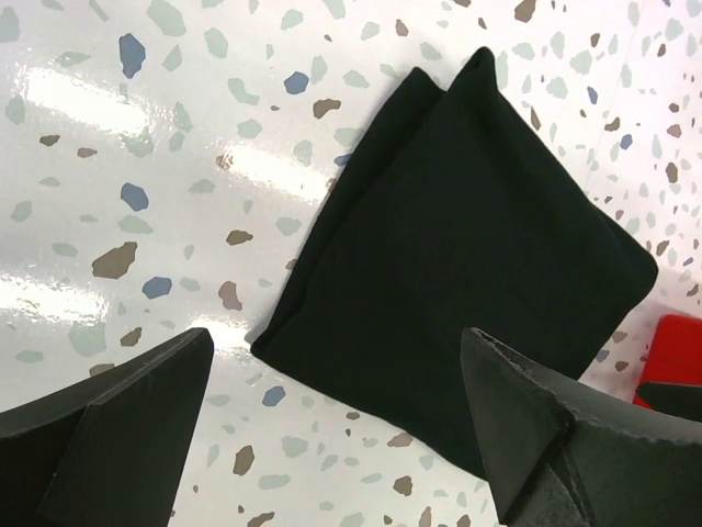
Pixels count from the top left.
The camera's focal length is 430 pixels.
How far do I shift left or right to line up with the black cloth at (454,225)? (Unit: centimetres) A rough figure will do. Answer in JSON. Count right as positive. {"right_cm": 8}
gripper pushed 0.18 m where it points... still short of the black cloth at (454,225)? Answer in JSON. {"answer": false}
